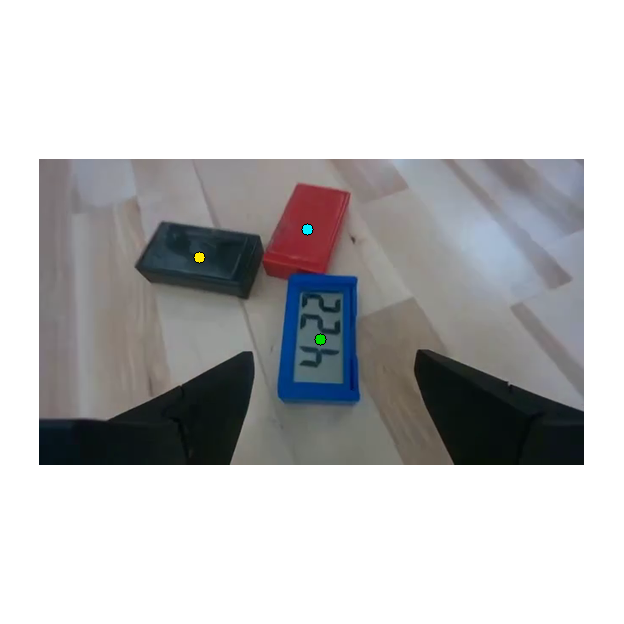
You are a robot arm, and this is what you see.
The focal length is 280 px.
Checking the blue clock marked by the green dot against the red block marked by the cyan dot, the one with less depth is the blue clock.
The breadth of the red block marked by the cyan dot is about 36 mm.
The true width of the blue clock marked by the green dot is 35 mm.
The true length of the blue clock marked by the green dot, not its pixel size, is 63 mm.
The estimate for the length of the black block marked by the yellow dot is 65 mm.
